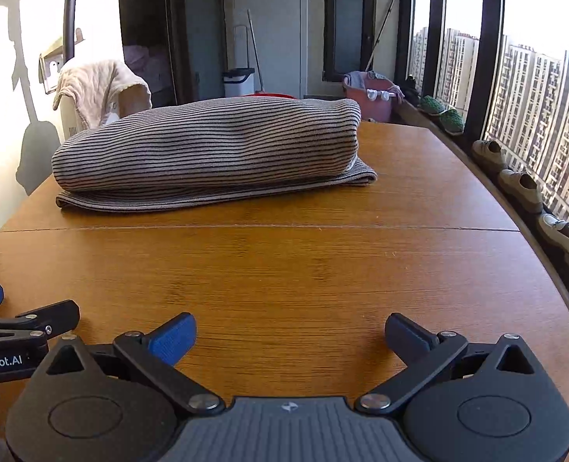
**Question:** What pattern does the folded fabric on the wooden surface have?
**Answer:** It has thin stripes running along it.

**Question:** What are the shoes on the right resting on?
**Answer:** The shoes are on the ledge beside the windows.

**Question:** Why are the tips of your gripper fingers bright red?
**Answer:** They aren't red; they're blue.

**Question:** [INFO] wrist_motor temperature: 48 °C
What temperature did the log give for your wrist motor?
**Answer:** The log gave a wrist motor temperature of 48 °C.

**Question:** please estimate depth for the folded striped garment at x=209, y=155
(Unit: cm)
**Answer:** 23.1 cm

